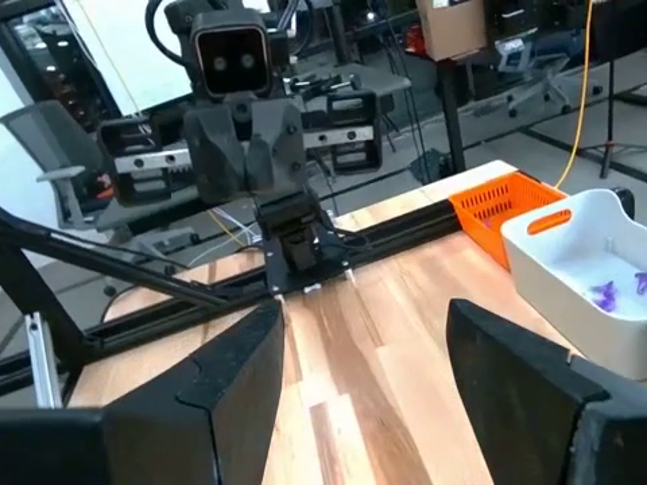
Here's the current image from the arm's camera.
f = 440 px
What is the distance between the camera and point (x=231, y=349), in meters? 0.08 m
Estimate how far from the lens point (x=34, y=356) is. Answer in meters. 0.58 m
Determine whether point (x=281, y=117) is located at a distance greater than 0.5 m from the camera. no
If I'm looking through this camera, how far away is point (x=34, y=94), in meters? 3.11 m
